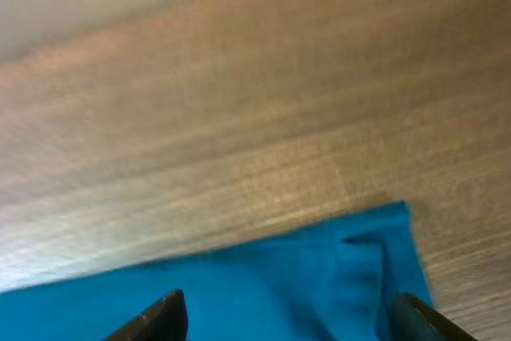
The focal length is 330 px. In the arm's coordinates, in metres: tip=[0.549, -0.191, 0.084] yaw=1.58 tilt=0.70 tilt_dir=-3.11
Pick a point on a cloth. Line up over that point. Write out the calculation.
Cloth: at (291, 293)
Spot straight below the gripper: (300, 291)
Offset right in the image ≈ -0.005 m
Offset up in the image ≈ -0.001 m
Image right, in the arm's axes = (cos(yaw), sin(yaw)) = (cos(1.58), sin(1.58)) = (-0.009, 1.000)
Image up, in the arm's axes = (-sin(yaw), cos(yaw)) = (-1.000, -0.009)
Move = offset right × image right + offset up × image up = -0.005 × (-0.009, 1.000) + (-0.001) × (-1.000, -0.009) = (0.001, -0.005) m
New position = tip + move = (0.549, -0.191) + (0.001, -0.005) = (0.550, -0.196) m
Length of the move = √(0.001² + (-0.005)²) = 0.005 m
Lined up to begin with (within 0.02 m)? 0.005 < 0.02, so yes
